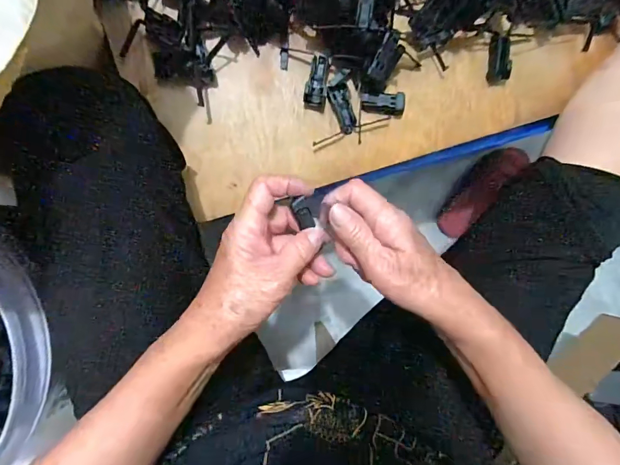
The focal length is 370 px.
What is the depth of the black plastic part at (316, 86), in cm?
37.7
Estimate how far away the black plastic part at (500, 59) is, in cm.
40.5
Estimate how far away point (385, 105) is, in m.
0.383
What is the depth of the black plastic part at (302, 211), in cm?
29.1
